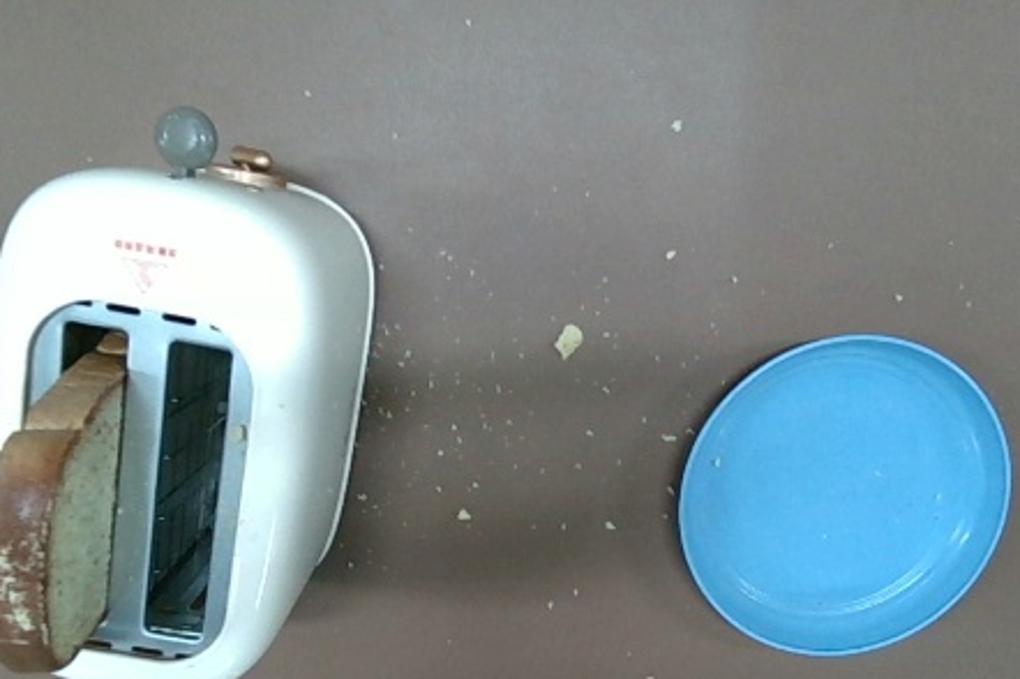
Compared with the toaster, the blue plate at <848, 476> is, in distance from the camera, farther.
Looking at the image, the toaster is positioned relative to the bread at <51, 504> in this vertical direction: up.
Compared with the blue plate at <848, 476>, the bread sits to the left in the photo.
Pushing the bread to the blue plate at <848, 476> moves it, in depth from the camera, farther
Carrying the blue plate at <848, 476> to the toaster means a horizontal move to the left in the frame.
